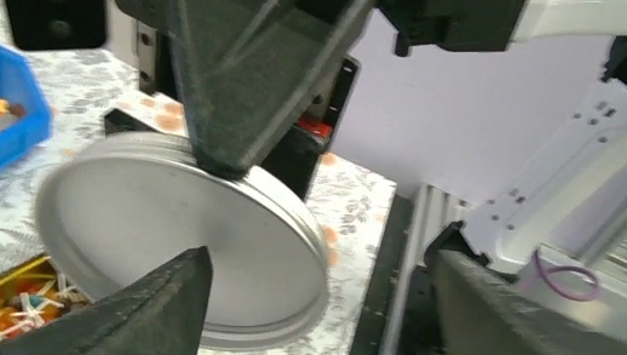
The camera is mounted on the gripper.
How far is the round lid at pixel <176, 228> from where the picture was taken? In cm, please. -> 15.2 cm.
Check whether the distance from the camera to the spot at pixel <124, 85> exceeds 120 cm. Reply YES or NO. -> NO.
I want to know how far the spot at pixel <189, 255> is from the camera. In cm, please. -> 13.9 cm.
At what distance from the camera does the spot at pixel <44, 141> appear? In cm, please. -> 61.7 cm.
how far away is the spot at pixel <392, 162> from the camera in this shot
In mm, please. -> 865 mm.
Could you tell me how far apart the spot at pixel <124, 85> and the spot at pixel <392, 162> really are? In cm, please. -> 44.1 cm.
